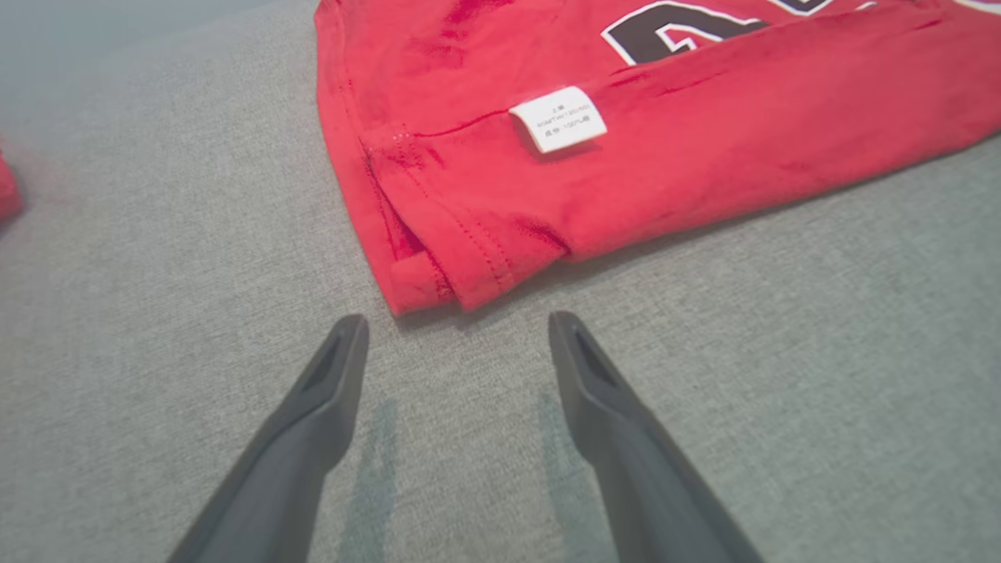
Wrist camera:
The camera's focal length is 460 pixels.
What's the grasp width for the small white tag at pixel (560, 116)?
The small white tag at pixel (560, 116) is roughly 3 centimeters across.
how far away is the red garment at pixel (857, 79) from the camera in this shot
The z-distance from the camera to the red garment at pixel (857, 79) is 18 centimeters.
